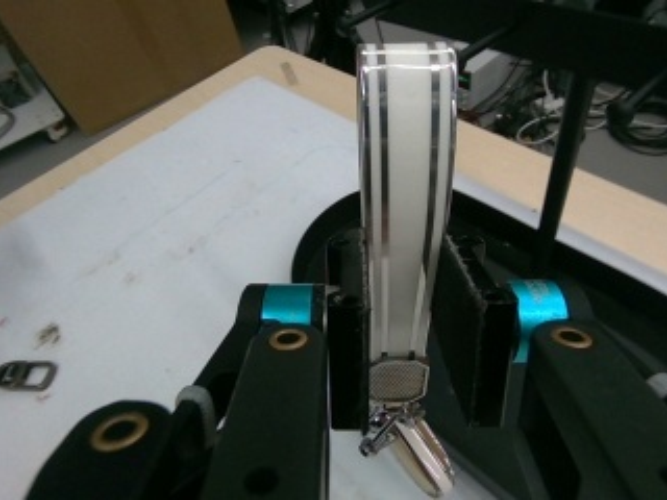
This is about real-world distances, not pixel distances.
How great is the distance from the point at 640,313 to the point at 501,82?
1423mm

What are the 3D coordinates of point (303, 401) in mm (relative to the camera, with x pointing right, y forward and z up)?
(-4, 56, -19)

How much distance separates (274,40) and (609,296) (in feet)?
3.621

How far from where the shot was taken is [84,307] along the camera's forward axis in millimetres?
380

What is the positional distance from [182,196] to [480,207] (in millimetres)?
282

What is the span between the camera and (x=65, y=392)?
0.330 m

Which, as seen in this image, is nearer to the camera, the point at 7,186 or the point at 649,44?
the point at 649,44

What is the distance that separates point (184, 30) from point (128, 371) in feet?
5.614

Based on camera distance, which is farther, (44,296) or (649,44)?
(44,296)

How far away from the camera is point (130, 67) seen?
1692 millimetres

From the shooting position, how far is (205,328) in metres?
0.343

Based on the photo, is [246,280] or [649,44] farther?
[246,280]

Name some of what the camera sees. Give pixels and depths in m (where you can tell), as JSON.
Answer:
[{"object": "pale tag", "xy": [424, 461]}, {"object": "white key fob", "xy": [407, 209], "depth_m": 0.091}, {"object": "metal clasp", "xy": [397, 380]}]

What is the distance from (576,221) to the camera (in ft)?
1.194

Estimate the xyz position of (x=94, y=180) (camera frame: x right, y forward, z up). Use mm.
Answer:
(-254, 492, 75)

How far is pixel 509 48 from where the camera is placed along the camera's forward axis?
0.654 feet

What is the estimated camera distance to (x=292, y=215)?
40.2 centimetres

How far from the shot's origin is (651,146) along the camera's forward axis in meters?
1.234
